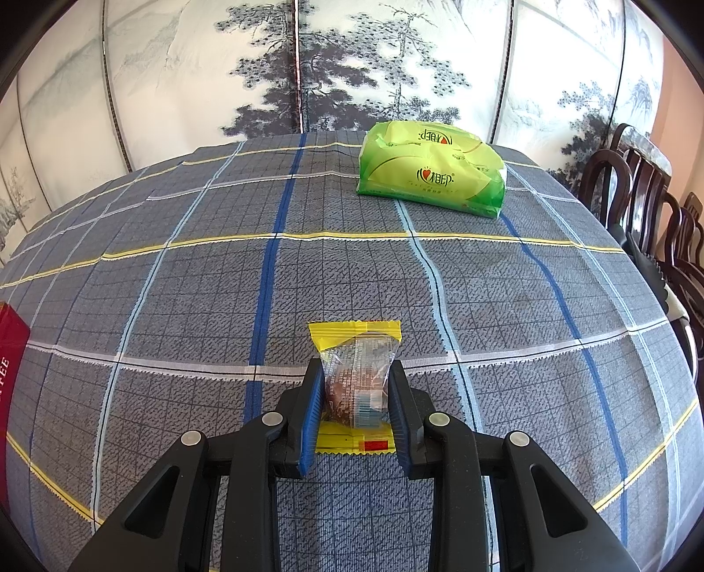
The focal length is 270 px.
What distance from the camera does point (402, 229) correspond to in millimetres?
205

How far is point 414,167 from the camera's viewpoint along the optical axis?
203 mm

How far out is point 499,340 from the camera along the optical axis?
5.55 inches

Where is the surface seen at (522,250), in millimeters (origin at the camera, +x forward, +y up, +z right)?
(197, 41, 144)

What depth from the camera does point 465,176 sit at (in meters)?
0.20

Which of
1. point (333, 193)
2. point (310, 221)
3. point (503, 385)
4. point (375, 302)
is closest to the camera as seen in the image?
point (503, 385)

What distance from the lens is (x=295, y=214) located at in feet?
0.72

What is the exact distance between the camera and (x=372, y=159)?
207 mm

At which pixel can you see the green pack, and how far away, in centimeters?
(434, 170), 20.1 centimeters

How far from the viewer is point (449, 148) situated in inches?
8.14

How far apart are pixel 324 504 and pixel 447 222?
0.22m

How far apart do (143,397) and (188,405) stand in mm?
34

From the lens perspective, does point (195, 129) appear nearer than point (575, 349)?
No

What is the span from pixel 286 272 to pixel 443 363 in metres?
0.11

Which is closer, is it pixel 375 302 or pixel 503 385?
pixel 503 385

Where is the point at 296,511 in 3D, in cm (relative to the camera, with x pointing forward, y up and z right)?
(8.6, -8.9, -2.4)

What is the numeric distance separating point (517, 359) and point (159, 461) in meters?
0.17

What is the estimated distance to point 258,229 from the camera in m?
0.20
